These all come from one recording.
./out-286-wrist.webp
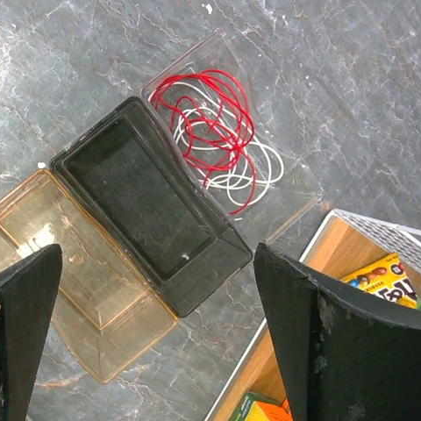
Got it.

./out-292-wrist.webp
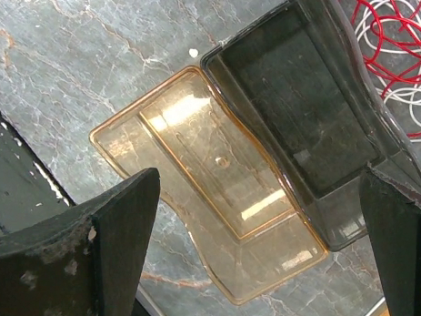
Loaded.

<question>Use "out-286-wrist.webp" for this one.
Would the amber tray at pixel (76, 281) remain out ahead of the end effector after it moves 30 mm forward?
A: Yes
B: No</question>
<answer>A</answer>
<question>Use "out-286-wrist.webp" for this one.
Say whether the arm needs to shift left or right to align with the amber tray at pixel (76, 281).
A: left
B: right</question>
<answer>A</answer>
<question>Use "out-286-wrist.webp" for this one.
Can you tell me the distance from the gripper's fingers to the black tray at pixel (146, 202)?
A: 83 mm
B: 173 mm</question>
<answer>B</answer>
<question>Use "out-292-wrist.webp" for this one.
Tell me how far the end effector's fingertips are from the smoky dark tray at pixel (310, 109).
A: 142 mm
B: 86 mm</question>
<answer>A</answer>
